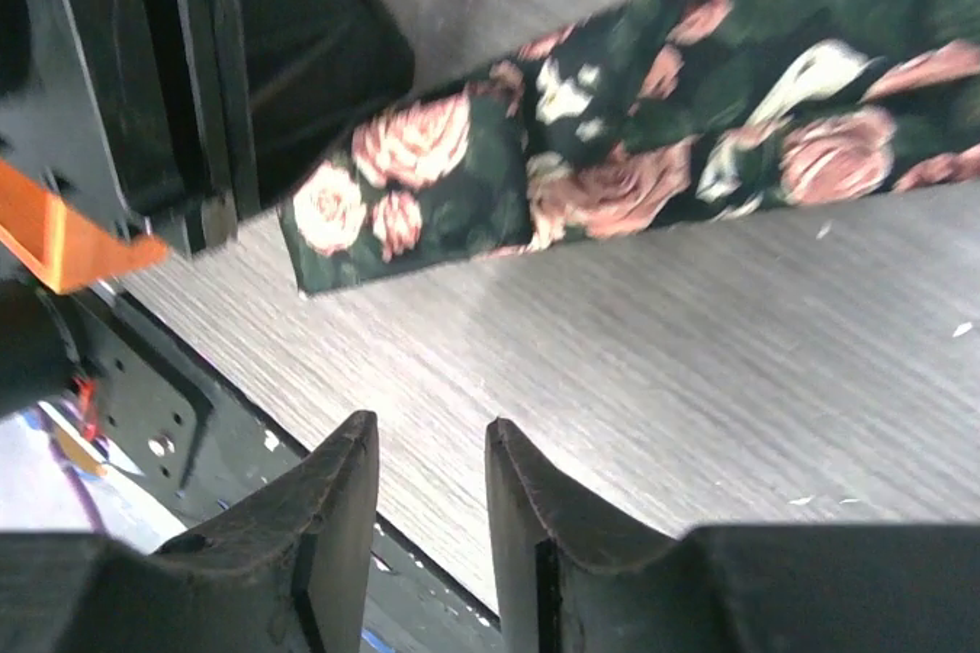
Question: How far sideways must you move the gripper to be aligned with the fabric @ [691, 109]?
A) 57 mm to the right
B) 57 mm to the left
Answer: A

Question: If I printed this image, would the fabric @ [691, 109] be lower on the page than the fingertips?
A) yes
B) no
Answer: B

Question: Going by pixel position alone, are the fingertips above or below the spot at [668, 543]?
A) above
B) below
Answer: A

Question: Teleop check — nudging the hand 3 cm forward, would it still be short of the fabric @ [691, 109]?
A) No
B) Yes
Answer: B

